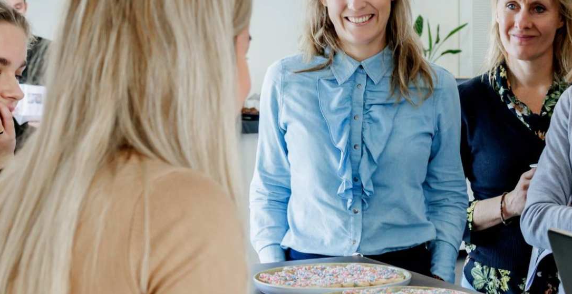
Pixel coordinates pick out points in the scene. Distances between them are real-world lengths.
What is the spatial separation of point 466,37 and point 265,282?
4.91 meters

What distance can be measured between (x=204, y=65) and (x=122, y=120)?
0.10m

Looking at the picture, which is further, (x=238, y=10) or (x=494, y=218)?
(x=494, y=218)

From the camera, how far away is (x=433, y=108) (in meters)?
2.46

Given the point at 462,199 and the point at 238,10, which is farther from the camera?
the point at 462,199

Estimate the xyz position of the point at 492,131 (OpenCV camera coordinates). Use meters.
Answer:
(0.56, -0.04, 2.52)

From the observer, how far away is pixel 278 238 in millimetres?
2488

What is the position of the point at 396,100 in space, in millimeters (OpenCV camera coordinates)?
(293, -123, 2451)

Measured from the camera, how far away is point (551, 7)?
2.51 metres

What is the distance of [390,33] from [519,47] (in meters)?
0.35

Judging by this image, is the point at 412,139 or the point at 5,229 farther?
the point at 412,139

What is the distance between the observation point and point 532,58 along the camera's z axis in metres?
2.51

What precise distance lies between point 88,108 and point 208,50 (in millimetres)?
138

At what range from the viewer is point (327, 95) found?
8.13 feet

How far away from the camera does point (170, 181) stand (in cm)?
93

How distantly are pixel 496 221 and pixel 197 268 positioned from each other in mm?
1648

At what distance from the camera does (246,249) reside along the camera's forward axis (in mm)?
986

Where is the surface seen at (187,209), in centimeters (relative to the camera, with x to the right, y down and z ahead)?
(-10, 6, 91)

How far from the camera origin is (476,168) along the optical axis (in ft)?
8.39

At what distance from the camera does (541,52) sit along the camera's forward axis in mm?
2521

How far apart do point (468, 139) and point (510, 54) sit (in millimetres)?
264
